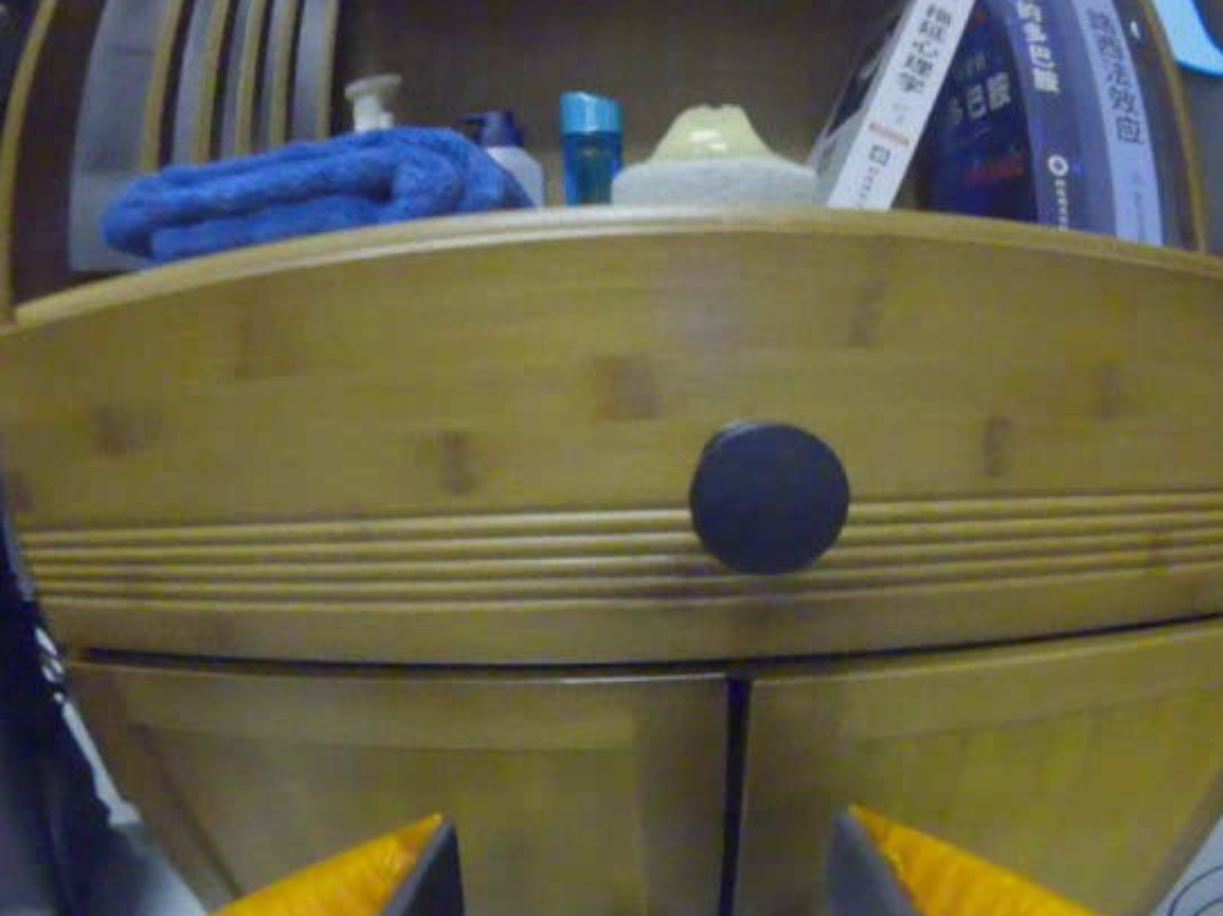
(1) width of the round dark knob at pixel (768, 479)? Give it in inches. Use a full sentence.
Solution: The round dark knob at pixel (768, 479) measures 1.5 in across.
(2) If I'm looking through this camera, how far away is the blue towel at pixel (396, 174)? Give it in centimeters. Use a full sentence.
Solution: The estimated depth of the blue towel at pixel (396, 174) from the camera is 23.5 cm.
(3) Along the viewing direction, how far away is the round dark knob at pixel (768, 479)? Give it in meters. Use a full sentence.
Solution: Along the camera's viewing axis, the round dark knob at pixel (768, 479) is 0.175 m out.
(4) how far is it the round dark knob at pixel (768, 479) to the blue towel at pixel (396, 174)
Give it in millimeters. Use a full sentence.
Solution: Taking depth into account, the round dark knob at pixel (768, 479) and the blue towel at pixel (396, 174) are 200 mm apart.
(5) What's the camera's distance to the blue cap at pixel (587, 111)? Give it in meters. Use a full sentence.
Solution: The blue cap at pixel (587, 111) appears at a camera distance of 0.400 m.
